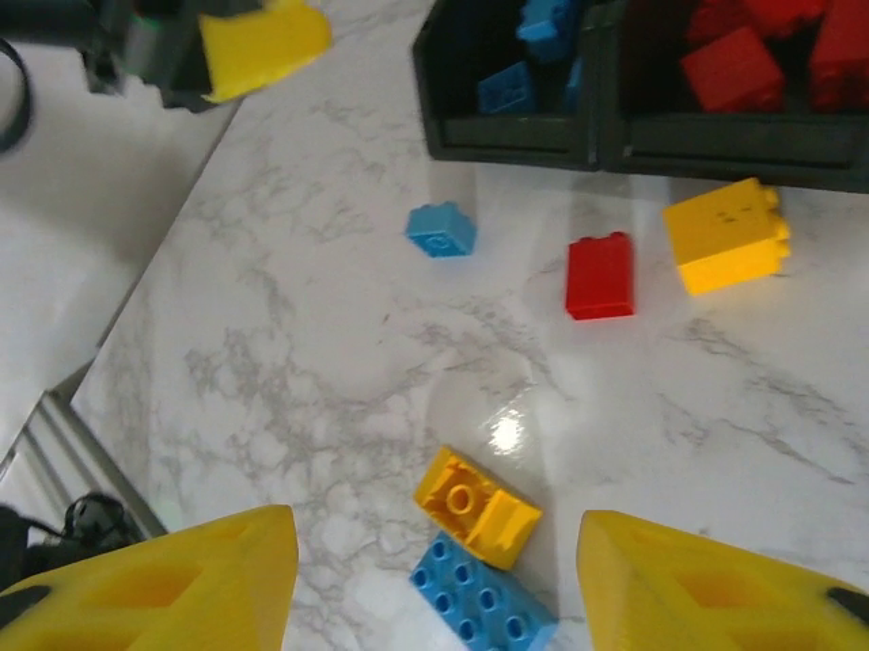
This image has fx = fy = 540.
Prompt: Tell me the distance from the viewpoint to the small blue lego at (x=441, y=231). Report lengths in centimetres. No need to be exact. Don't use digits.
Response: Thirty-one centimetres.

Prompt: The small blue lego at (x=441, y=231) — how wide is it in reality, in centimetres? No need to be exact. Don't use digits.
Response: Four centimetres.

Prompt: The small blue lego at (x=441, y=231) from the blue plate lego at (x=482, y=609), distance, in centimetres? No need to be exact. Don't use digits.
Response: Twenty centimetres.

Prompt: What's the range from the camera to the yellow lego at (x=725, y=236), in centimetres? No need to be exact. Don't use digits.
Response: Twenty-two centimetres.

